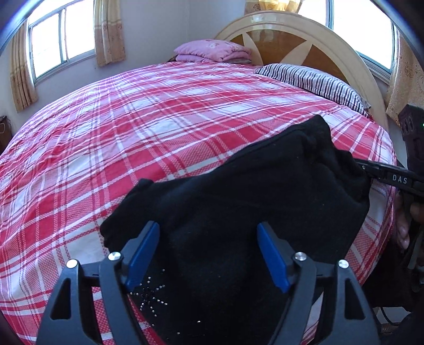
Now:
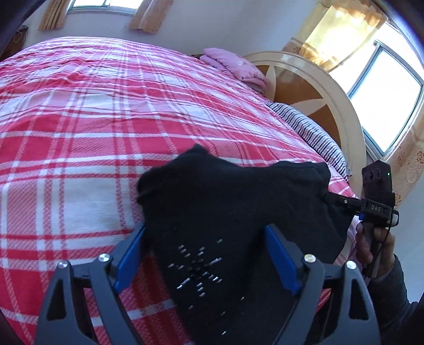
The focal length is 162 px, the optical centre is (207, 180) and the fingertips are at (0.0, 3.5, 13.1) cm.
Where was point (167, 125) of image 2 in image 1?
[133, 159]
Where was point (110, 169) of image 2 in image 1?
[90, 225]
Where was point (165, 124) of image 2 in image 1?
[132, 158]
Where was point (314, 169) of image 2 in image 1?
[299, 133]
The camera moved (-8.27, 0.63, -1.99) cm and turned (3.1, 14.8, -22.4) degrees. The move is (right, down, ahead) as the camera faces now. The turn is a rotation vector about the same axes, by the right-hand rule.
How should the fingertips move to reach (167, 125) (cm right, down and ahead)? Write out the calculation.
Match in image 1: (133, 159)
Lens distortion: small
Without the rotation = (133, 159) rotated by (-3.1, -14.8, 22.4) degrees = (92, 126)
Shift in x = 92 - 167 = -75 px
Pixels from centre = 92 - 207 = -115 px
Depth = (focal length * move right - pixels from centre * move ahead) / shift = (162 * (-8.27) - (-115) * (-1.99)) / (-75) = (-1339.74 - 228.85) / (-75) = -1568.59 / (-75) = 20.9 cm
Right of the camera: about -5.4 cm
Down from the camera: about -7.7 cm
Offset = (right, down, depth) - fingertips = (-5.4, -7.7, 20.9) - (0.0, 3.5, 13.1) = (-5.4, -11.2, 7.8) cm
Is that point where the fingertips would close? no
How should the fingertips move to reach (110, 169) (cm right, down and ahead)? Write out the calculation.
Match in image 1: (90, 225)
Lens distortion: too large to triangulate
Depth: about 11.8 cm
Right of the camera: about -8.1 cm
Down from the camera: about -1.0 cm
Offset = (right, down, depth) - fingertips = (-8.1, -1.0, 11.8) - (0.0, 3.5, 13.1) = (-8.1, -4.5, -1.3) cm
Is that point where the fingertips would close? no
